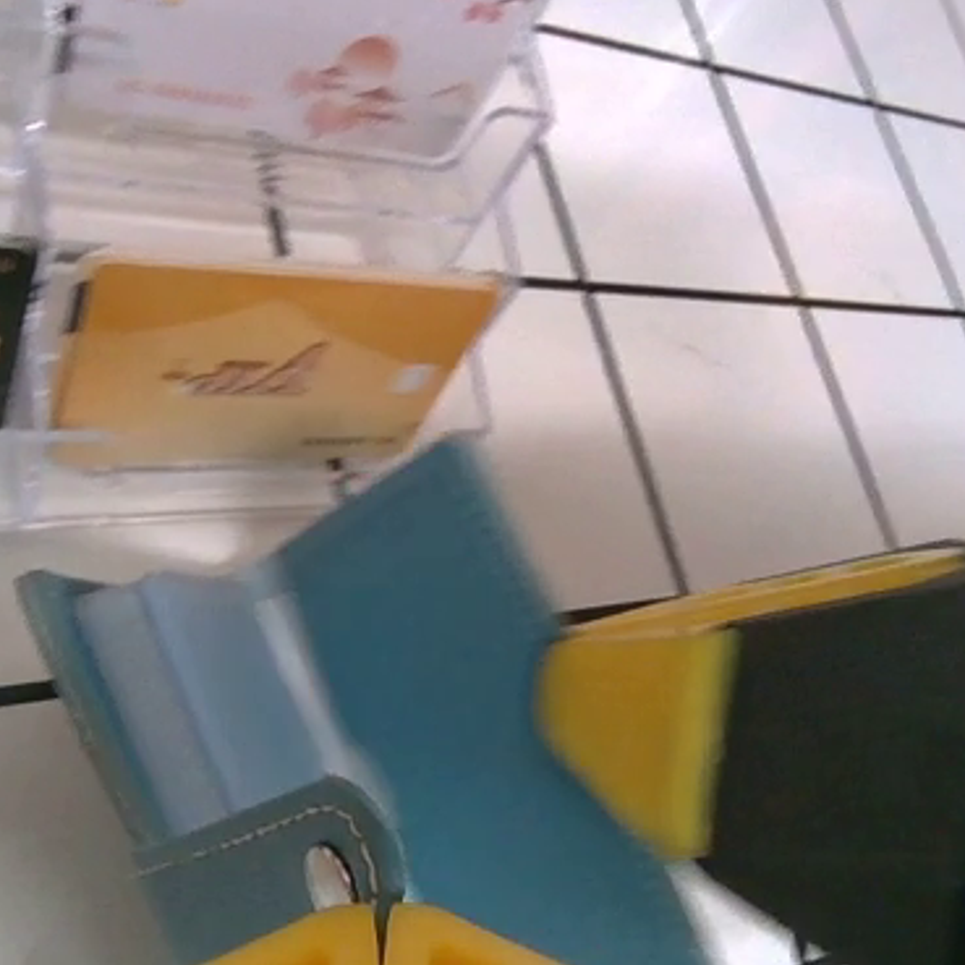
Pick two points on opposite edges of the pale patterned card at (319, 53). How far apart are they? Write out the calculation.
True size ≈ 8.5 cm
Endpoints: (82, 53), (511, 53)
Size in pixels = 511 - 82 = 429 px
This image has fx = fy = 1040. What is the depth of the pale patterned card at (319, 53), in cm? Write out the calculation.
Depth = focal length × true size / size in pixels = 1040 × 8.5 / 429 = 20.6 cm
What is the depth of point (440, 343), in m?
0.221
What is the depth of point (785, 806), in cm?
13.6
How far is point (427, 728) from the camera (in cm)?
18.8
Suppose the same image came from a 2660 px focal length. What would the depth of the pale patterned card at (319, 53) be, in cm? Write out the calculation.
Depth = focal length × true size / size in pixels = 2660 × 8.5 / 429 = 52.7 cm
